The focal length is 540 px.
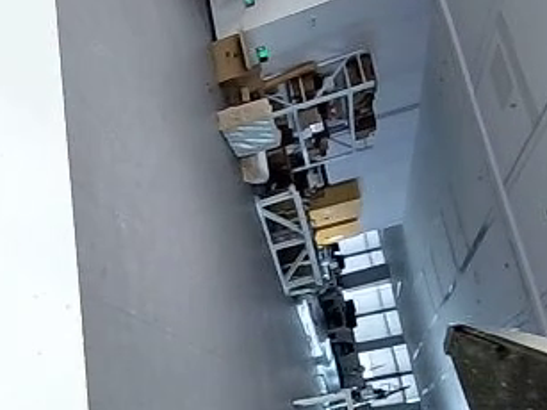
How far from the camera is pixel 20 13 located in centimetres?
43.6

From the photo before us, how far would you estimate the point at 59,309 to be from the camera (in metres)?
0.357

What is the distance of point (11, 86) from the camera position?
38.9 centimetres

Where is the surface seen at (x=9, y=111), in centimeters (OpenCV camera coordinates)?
(-18.4, -6.7, 37.5)

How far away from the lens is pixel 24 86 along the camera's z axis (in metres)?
0.407

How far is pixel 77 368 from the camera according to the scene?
35.5 cm

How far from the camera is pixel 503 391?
0.085 m

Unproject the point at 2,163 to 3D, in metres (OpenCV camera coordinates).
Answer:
(-0.178, -0.030, 0.346)

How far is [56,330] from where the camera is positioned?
0.345m

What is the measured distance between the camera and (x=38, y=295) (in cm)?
33.8

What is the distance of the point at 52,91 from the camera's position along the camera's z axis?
1.490 ft
